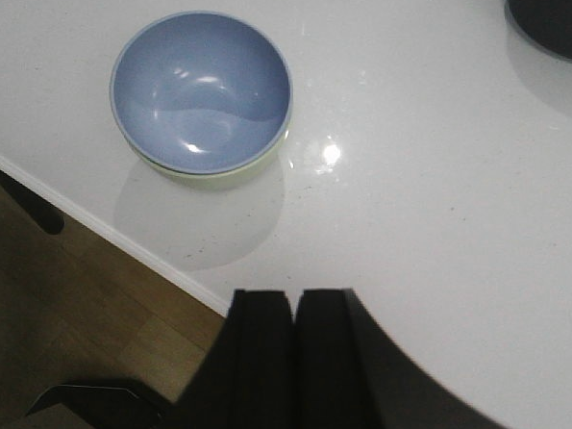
how far away is pixel (212, 212) from the camera in this shot
[centimetres] Roughly is fine. Return JSON.
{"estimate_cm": 39}

What distance separates pixel (139, 124) from the camera, in centimetres? Roughly is fine. Return JSON.
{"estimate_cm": 38}

Please tell me the depth of pixel (439, 202) as seen from the camera. [centimetres] Roughly is fine. Return JSON.
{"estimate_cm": 40}

